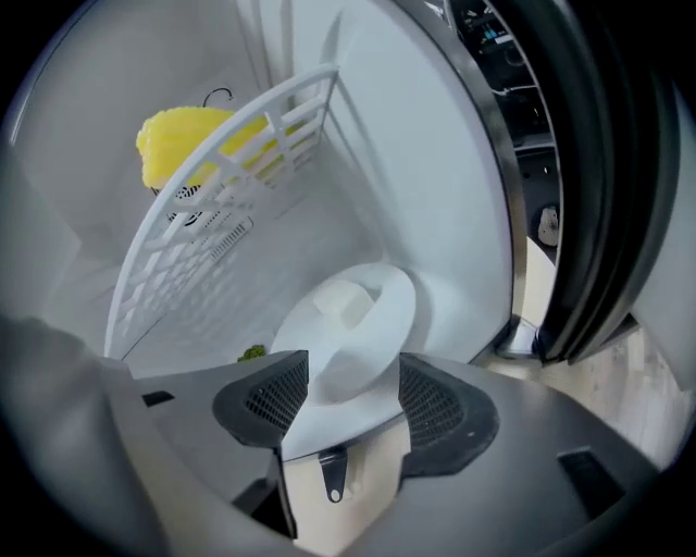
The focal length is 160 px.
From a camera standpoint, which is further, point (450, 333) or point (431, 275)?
point (431, 275)

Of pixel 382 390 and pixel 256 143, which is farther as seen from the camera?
pixel 382 390

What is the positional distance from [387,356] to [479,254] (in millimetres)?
80

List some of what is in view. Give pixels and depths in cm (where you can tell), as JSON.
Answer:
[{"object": "white plate", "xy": [353, 327], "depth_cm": 13.2}, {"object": "wire shelf", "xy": [230, 186]}]

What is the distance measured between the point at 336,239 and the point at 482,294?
19.2 centimetres

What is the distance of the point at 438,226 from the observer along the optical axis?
86 millimetres

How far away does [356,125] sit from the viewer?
76 millimetres

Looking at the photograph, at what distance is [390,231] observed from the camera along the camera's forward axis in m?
0.150

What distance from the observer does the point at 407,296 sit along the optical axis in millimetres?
123

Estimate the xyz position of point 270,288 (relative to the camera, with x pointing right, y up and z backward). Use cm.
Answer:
(-12.3, -2.0, -24.0)

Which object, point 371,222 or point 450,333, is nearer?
point 450,333

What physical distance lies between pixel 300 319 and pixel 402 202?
0.504 ft

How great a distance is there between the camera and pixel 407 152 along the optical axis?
0.065 metres

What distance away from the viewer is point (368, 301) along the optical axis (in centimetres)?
13.6

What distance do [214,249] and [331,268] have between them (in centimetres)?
17.7

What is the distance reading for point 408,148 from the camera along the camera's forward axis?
6.3 cm

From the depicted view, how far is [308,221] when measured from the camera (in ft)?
0.720

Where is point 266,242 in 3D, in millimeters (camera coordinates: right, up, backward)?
(-117, 48, -217)
